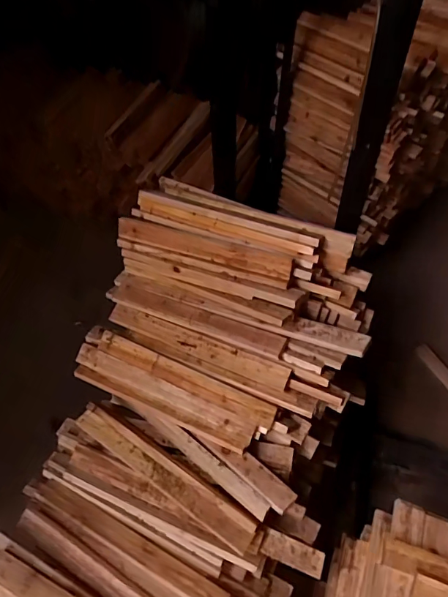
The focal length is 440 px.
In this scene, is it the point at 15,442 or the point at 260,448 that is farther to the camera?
the point at 15,442

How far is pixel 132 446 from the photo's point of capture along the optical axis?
1.060 metres

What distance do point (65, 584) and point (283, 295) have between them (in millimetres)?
758

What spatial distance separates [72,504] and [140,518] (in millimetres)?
173

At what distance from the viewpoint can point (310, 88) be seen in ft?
6.077

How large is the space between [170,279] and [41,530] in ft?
2.155

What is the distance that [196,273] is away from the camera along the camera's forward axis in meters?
1.117

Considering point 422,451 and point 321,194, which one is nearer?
point 422,451

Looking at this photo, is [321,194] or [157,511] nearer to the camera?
[157,511]

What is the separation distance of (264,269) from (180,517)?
1.984 ft

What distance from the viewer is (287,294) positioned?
1.011 m

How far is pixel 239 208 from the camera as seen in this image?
3.735 feet

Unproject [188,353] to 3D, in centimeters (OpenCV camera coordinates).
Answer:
(-8.8, 13.6, 110.1)

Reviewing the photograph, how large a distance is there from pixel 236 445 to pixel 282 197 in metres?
1.499

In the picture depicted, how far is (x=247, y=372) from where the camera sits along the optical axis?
1031 mm

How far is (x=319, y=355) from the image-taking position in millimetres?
1012

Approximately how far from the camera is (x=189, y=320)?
112.2 centimetres

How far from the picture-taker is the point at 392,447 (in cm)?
155.8

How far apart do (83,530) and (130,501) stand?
120mm

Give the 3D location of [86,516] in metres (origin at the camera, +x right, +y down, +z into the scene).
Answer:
(-0.326, 0.517, 1.045)

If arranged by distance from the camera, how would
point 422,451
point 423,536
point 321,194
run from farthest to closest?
point 321,194, point 422,451, point 423,536

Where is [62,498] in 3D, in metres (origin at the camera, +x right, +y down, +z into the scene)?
(-0.392, 0.486, 1.074)

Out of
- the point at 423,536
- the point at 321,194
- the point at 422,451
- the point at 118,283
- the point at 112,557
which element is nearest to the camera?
the point at 423,536
